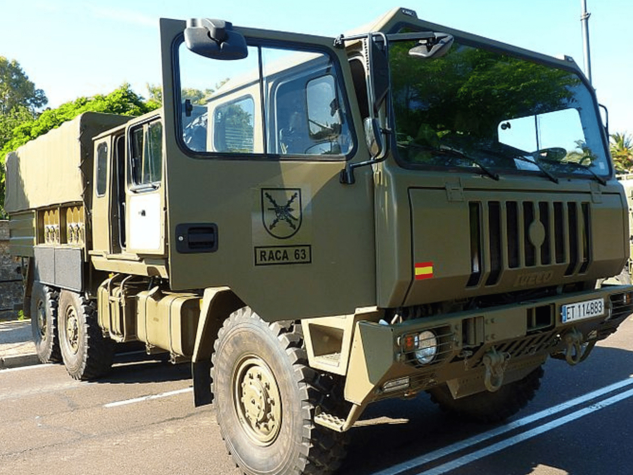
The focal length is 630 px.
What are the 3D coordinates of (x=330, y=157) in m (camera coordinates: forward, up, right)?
(3.51, 0.45, 0.08)

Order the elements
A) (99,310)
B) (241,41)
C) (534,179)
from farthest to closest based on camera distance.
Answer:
(99,310), (534,179), (241,41)

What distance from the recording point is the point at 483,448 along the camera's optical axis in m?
4.48

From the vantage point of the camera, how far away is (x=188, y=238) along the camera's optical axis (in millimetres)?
3243

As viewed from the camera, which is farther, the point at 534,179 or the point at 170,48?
the point at 534,179

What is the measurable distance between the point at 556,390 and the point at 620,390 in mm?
596

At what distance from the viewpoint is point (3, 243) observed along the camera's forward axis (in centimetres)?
1587

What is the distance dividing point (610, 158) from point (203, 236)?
3254mm

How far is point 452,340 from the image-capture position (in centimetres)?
343

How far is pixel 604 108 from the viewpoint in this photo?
15.8 ft

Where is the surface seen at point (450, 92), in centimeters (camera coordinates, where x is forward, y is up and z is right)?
(402, 94, 86)

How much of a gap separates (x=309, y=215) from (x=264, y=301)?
527mm

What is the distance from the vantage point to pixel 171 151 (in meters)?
3.26

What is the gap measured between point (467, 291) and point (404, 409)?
214cm

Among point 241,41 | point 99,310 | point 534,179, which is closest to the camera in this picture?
point 241,41

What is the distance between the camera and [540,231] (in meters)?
3.93

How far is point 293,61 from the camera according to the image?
3.60 meters

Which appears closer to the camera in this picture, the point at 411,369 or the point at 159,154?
the point at 411,369

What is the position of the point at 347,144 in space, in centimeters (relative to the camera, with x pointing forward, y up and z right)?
(354, 52, 18)

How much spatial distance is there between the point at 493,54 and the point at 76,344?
5.28 meters

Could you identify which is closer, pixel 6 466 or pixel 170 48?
pixel 170 48

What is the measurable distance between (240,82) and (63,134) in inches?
150

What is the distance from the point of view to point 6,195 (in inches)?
360
